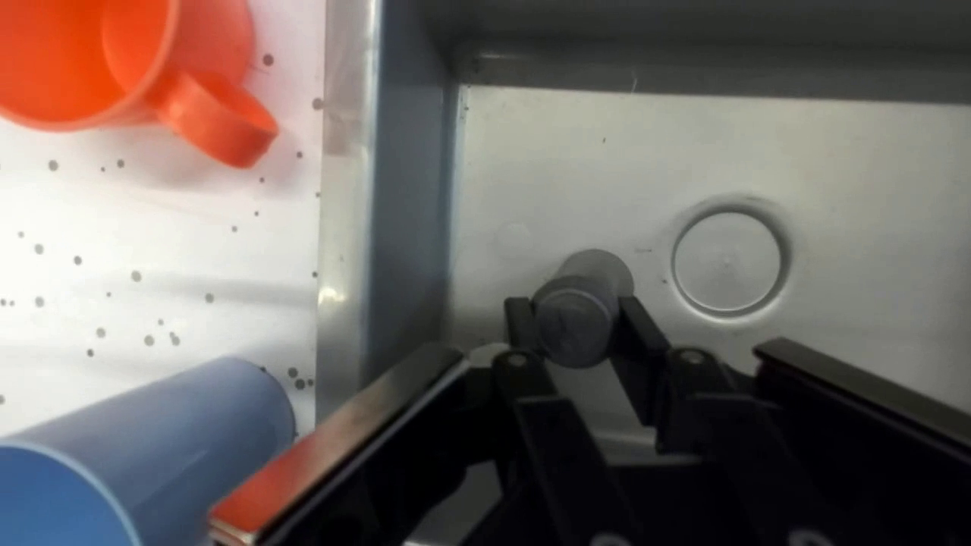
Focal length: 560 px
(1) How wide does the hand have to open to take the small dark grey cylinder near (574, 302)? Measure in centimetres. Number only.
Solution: 2.4
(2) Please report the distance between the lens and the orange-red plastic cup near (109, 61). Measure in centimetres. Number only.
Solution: 15.8
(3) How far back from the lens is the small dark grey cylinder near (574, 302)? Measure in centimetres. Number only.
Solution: 16.0
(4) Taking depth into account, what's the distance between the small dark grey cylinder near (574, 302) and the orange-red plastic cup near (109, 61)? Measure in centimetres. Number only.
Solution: 14.9
